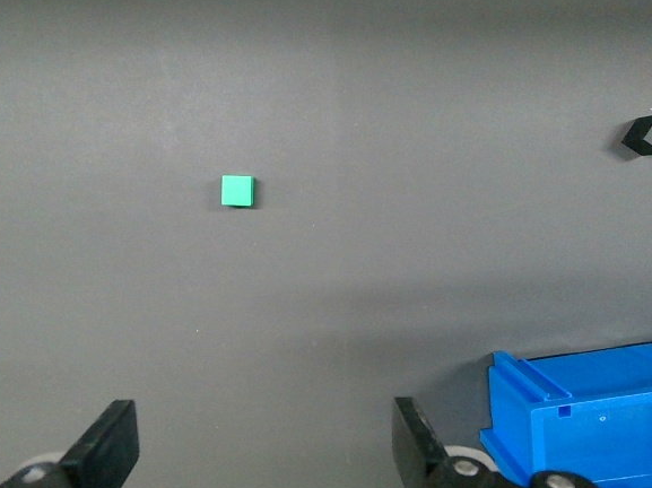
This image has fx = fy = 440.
Ignore everything else; how wide is the green cube at pixel x=236, y=190? Measure in cm. Write numbers in words.
four centimetres

The green cube at pixel x=236, y=190 is how far from the camera? Measure in cm. Write numbers in words.
fifty-three centimetres

distance from the green cube at pixel x=236, y=190 to the empty blue bin at pixel x=573, y=428? Measure in cm. Write numbers in words.
fifty-eight centimetres

